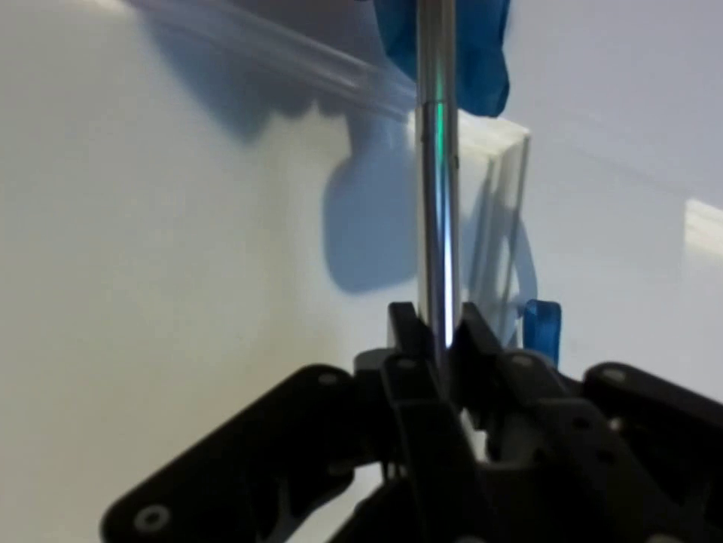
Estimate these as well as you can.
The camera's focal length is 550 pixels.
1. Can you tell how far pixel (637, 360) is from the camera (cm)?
It's 27.8 cm away.
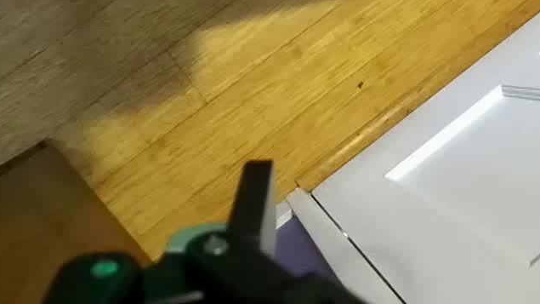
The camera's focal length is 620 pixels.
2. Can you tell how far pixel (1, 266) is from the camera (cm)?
It's 76.4 cm away.
